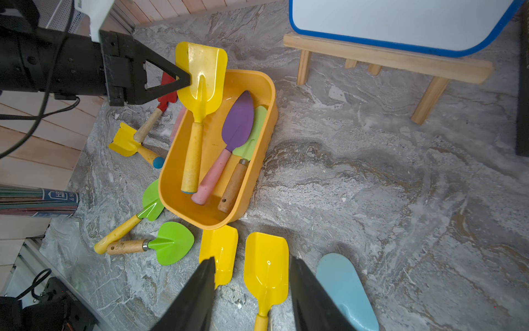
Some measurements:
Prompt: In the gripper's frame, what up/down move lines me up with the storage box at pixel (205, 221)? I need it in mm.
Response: Move the gripper 112 millimetres down.

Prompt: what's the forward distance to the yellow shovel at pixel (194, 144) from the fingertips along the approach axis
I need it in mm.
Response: 201 millimetres forward.

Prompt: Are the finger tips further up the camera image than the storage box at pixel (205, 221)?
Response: Nope.

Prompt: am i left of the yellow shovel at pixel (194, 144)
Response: nope

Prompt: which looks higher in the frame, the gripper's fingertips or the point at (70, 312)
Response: The gripper's fingertips are higher in the frame.

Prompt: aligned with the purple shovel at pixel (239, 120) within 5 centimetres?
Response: yep

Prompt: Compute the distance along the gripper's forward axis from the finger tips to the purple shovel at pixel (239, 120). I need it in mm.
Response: Roughly 292 millimetres.

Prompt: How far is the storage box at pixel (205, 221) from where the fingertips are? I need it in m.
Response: Around 0.203 metres, I'd say.

